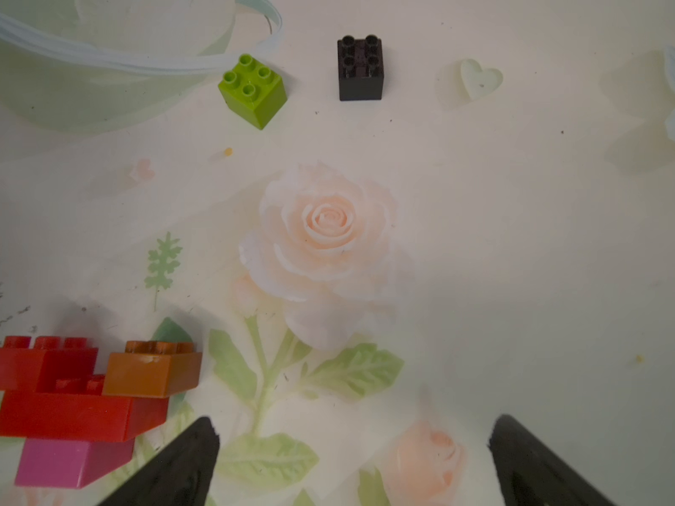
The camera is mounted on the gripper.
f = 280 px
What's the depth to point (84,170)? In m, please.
0.213 metres
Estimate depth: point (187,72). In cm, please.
23.0 centimetres
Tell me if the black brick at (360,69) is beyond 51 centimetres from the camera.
no
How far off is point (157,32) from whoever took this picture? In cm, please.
24.1 centimetres
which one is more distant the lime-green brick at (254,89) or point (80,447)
the lime-green brick at (254,89)
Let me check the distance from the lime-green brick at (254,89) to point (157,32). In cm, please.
11.6 centimetres
